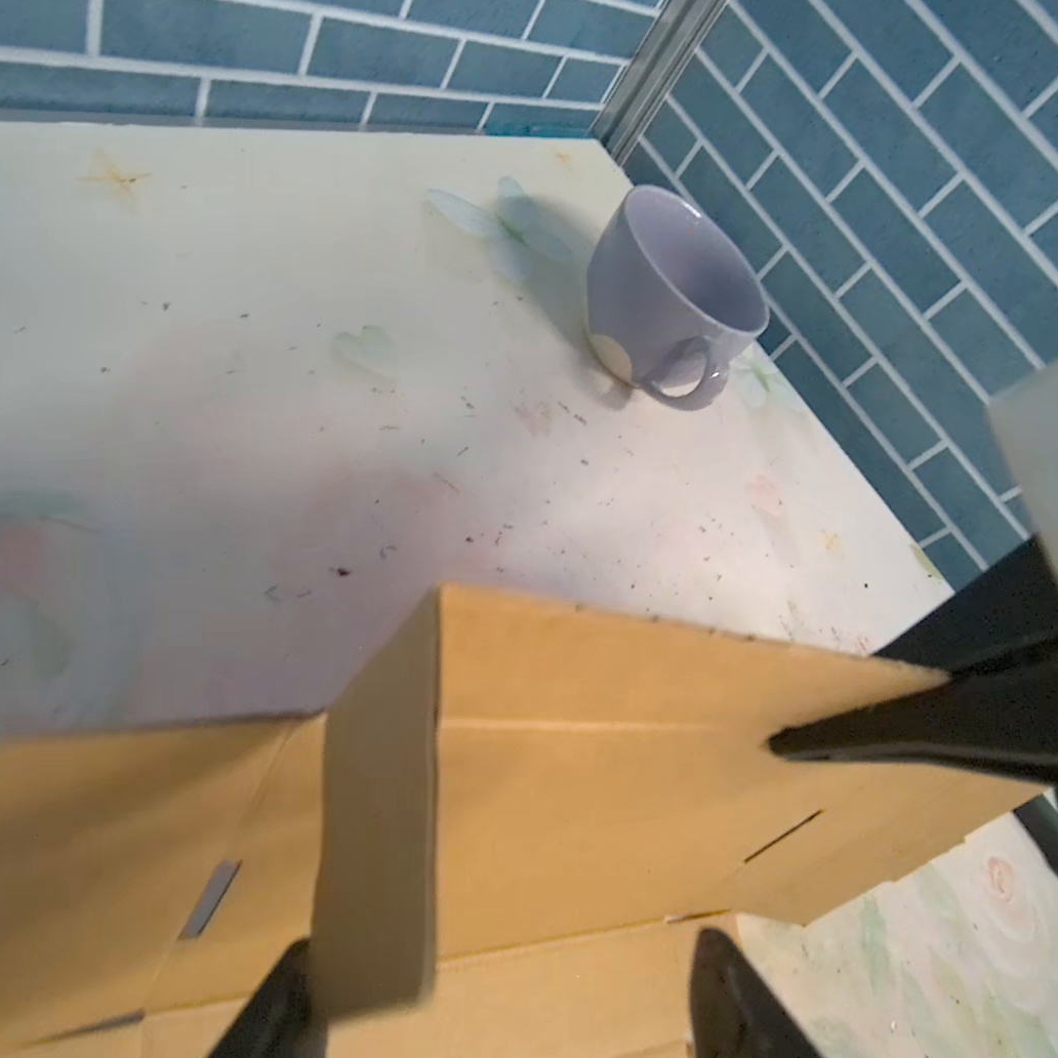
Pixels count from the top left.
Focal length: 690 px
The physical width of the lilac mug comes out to 10.9 cm.
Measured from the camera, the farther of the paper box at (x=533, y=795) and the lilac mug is the lilac mug.
